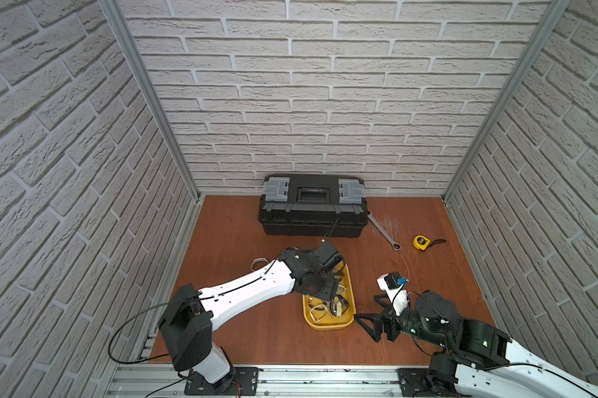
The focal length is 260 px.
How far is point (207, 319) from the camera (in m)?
0.423
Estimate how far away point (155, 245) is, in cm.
95.5
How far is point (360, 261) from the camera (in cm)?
101.7
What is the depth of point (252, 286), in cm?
49.4
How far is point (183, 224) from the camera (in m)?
1.178
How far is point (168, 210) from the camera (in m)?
1.036
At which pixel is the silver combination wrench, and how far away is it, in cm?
(396, 246), 105.4 cm
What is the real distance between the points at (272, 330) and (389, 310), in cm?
41.5
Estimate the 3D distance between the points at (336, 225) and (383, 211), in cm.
29.7
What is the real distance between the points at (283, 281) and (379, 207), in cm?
79.1
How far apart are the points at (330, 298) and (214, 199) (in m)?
0.782
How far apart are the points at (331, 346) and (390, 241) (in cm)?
47.4
